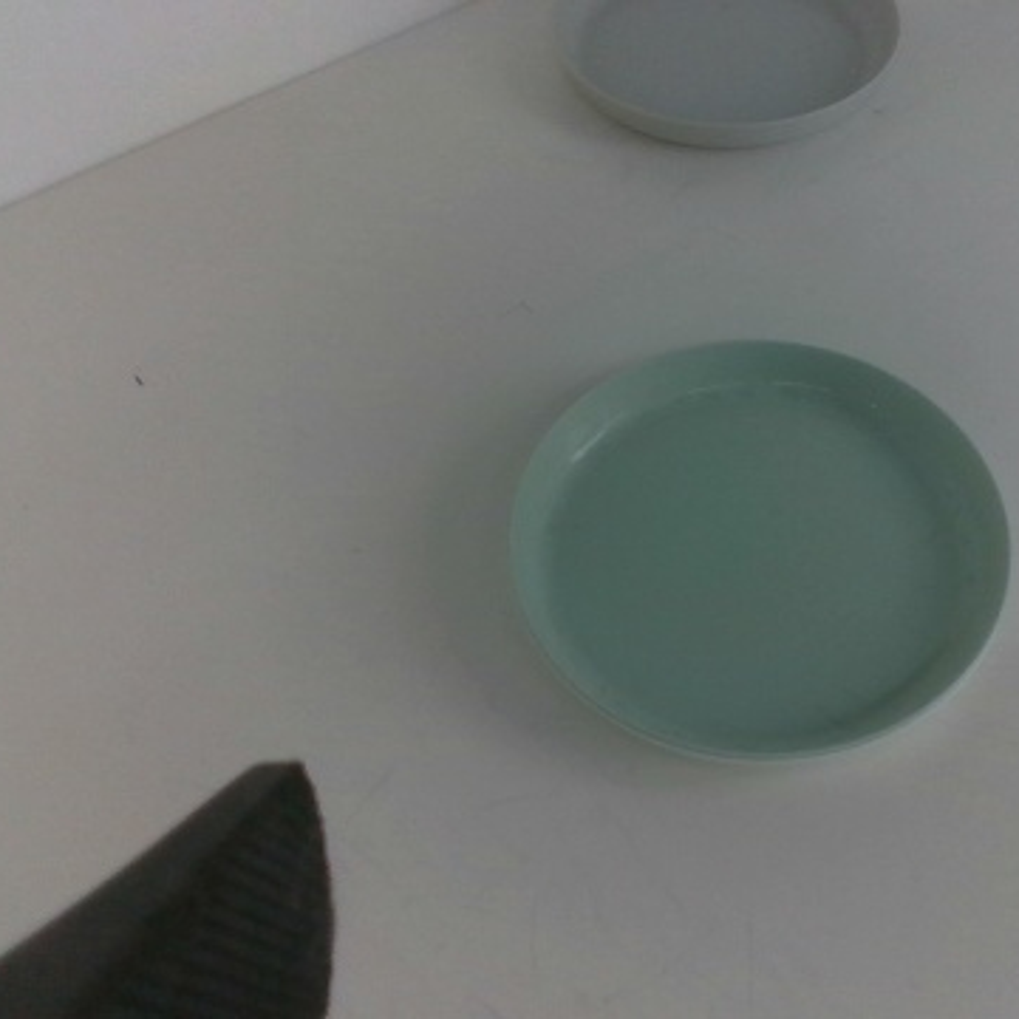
the green bowl near (x=760, y=525) measured width (cm) = 18.1
